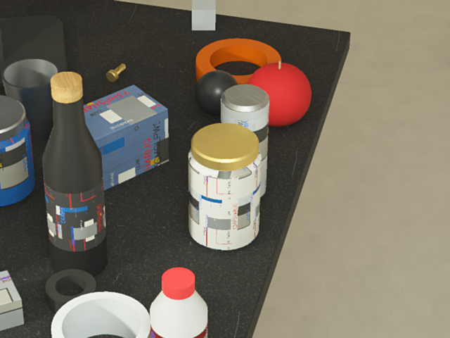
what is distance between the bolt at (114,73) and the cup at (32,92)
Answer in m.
0.18
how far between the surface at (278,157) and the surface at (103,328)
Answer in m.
0.36
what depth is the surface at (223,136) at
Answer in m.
1.34
